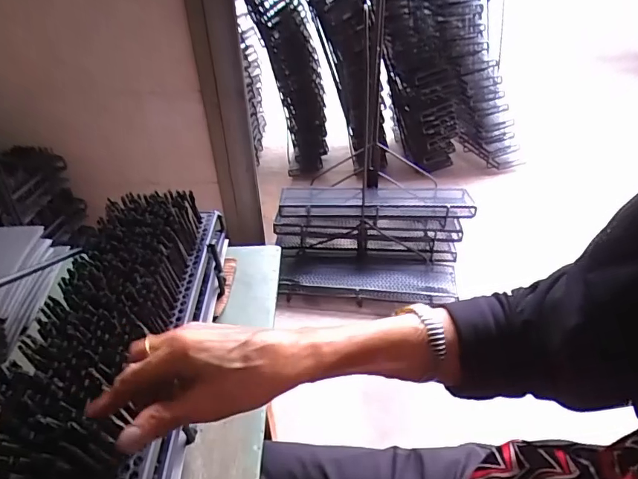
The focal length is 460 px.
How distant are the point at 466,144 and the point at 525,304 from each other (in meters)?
2.024

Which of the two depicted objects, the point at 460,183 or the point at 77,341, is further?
the point at 460,183

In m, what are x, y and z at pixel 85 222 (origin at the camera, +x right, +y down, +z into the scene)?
(-0.755, -0.054, 1.479)

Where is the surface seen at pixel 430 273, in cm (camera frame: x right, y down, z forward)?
(36.6, 11.1, 150.5)

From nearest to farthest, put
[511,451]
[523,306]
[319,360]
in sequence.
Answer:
[319,360]
[523,306]
[511,451]

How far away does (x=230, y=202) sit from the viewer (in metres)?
1.609

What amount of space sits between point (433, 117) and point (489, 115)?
0.987ft

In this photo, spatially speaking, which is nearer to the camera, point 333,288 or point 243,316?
point 243,316

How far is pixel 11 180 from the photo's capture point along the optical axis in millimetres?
1191

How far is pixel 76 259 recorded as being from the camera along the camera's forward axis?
0.526 metres

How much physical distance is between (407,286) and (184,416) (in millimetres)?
1199

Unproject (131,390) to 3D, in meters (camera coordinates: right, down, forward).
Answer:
(-0.129, 0.104, 0.315)

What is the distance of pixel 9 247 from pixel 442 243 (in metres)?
1.274

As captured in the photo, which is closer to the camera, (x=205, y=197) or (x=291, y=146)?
(x=205, y=197)

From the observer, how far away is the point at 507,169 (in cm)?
243.7

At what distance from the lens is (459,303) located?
1.324ft

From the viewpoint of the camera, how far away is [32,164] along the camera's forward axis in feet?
4.370

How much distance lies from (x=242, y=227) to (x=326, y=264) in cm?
34.5

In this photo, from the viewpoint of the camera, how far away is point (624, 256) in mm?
245

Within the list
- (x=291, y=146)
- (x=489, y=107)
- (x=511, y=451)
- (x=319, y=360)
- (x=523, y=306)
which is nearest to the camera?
(x=319, y=360)

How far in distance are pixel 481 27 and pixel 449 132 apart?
467mm

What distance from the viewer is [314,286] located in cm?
143.9

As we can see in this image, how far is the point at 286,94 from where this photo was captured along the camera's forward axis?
7.283 feet
